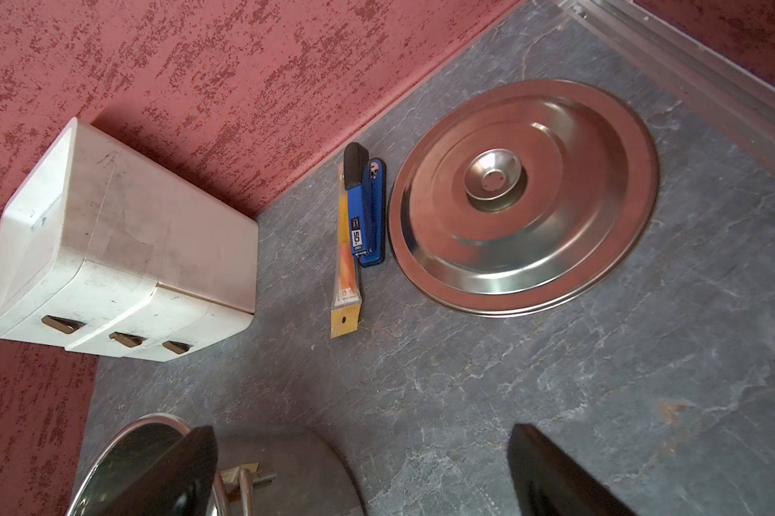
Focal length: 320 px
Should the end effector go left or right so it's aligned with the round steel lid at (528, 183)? right
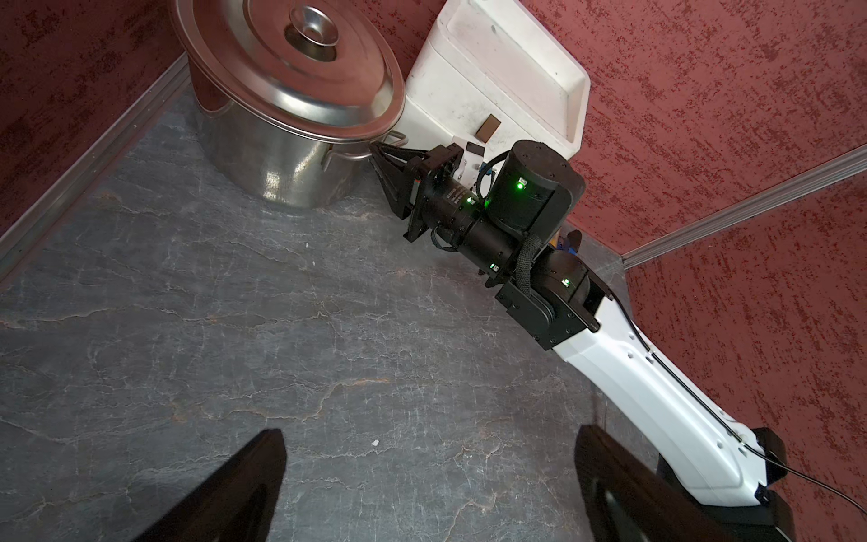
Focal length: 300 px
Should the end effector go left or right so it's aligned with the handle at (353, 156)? left
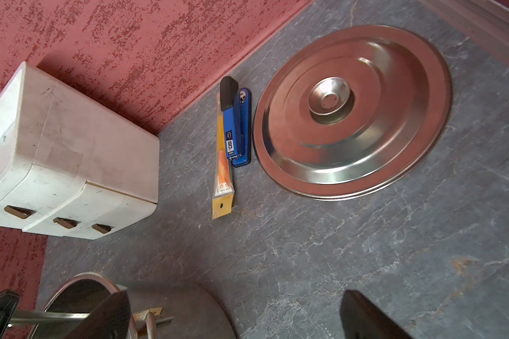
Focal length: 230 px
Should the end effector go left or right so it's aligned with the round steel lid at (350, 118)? right
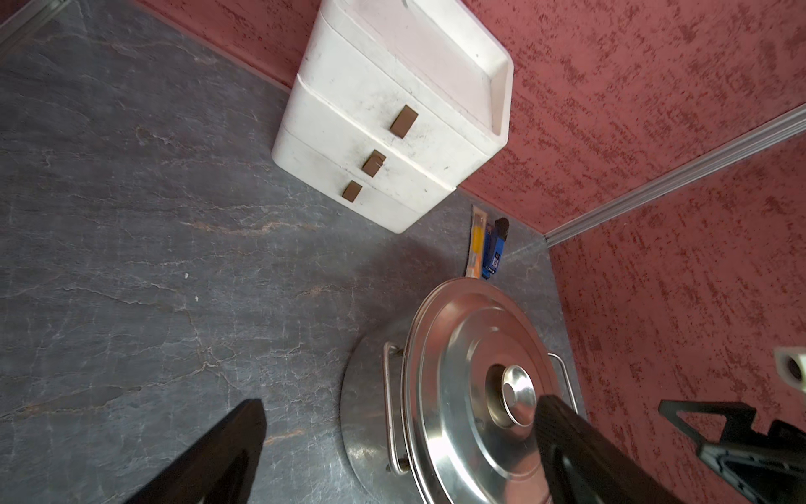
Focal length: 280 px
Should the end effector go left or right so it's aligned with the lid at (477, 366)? right
